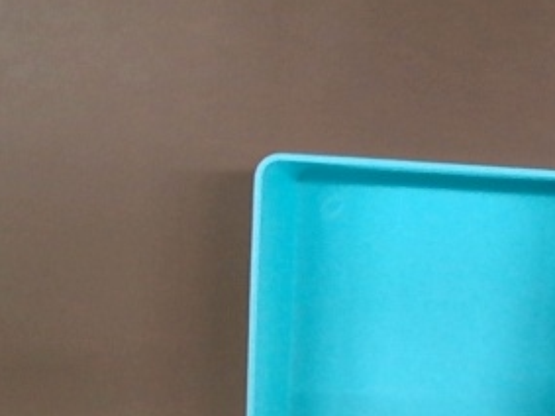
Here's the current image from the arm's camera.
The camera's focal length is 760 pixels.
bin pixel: (446, 326)
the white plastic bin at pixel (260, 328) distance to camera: not in the image
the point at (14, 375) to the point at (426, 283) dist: 315 millimeters
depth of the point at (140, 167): 572 millimeters
